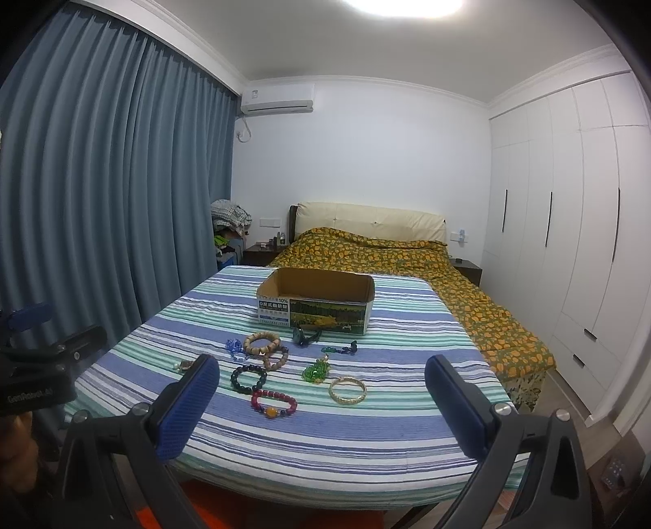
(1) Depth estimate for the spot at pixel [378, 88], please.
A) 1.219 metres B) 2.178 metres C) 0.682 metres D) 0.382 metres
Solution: B) 2.178 metres
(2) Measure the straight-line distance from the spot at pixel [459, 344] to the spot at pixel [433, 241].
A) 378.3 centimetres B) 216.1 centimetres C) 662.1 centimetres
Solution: B) 216.1 centimetres
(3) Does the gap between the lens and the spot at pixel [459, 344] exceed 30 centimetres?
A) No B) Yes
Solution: B) Yes
